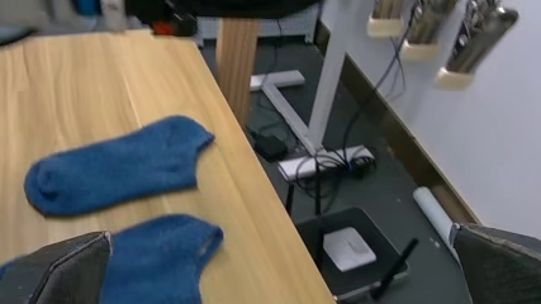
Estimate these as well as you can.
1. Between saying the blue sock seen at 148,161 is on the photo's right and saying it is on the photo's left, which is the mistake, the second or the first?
the first
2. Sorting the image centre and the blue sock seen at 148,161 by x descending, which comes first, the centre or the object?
the centre
